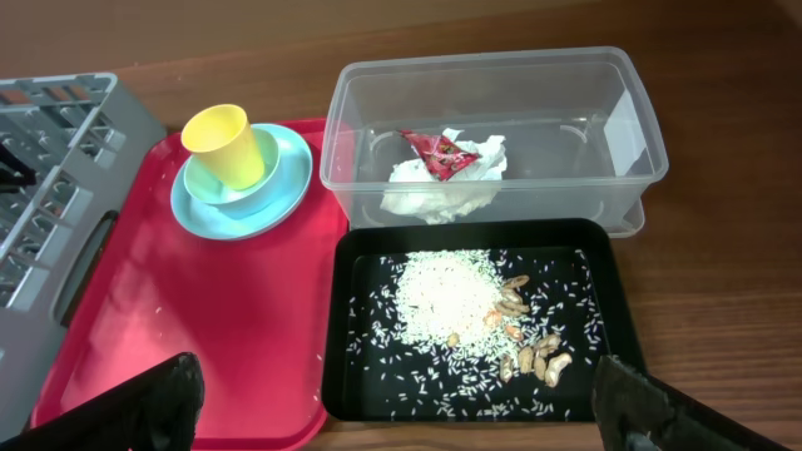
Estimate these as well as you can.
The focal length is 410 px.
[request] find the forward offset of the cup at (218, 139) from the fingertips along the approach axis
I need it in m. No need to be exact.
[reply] 0.39 meters
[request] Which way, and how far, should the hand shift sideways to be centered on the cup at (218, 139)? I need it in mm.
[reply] left 209 millimeters
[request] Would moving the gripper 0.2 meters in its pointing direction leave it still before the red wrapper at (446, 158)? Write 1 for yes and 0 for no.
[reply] 1
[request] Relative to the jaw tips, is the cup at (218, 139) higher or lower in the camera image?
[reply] higher
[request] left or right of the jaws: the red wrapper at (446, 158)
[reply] right
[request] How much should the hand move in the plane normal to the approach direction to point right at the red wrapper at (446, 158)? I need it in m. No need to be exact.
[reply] right 0.05 meters; down 0.05 meters
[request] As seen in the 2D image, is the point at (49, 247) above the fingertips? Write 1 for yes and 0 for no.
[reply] 1
